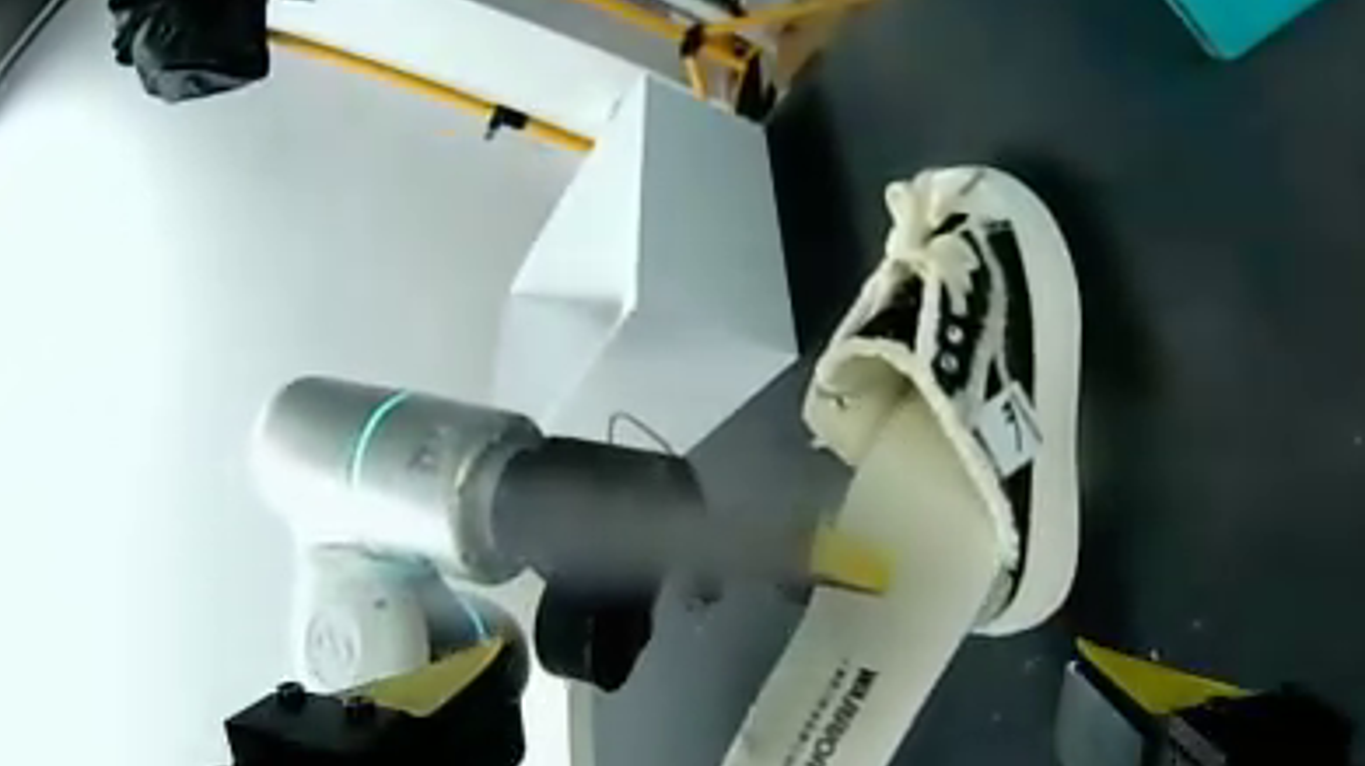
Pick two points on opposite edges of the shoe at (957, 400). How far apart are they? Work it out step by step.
Real span ≈ 13.7 cm
Edge pixels: (806, 398), (1076, 403)
Span in the image = √((1076 - 806)² + (403 - 398)²) = 270 px
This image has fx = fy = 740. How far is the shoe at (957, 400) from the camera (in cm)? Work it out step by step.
Distance from the camera = focal length × real span / span in the image = 740 × 13.7 / 270 = 37.5 cm
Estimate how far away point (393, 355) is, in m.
1.62
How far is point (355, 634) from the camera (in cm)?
33.6
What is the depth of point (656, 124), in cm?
61.3
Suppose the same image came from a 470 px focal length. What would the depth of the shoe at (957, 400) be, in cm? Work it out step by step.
Distance from the camera = focal length × real span / span in the image = 470 × 13.7 / 270 = 23.8 cm
